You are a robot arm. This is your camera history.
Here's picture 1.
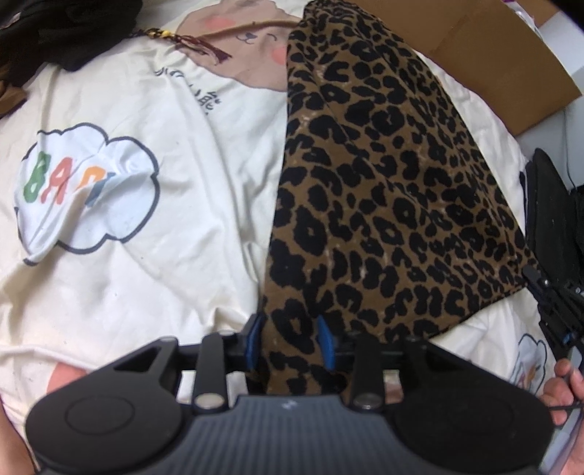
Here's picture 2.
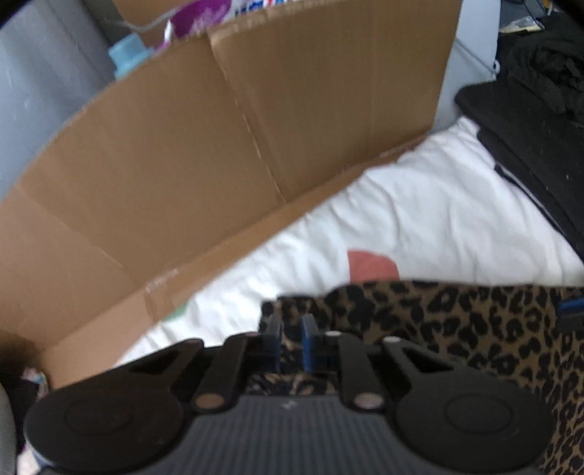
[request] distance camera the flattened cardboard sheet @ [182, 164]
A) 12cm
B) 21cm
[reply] B)
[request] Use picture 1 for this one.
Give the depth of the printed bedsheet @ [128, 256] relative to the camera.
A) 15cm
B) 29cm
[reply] A)
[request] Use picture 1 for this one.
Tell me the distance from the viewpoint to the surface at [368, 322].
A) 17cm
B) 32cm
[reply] A)
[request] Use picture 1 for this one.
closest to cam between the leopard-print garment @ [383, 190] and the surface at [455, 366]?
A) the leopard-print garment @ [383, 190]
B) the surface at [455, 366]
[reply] B)
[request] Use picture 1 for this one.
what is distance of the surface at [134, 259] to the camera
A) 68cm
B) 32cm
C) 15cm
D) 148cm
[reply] C)
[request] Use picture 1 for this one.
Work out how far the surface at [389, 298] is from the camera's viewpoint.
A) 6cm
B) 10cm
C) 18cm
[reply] C)
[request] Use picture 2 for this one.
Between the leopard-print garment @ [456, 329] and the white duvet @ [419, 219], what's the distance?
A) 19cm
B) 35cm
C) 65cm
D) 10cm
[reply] D)
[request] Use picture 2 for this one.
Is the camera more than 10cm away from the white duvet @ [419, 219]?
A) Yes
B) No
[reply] A)
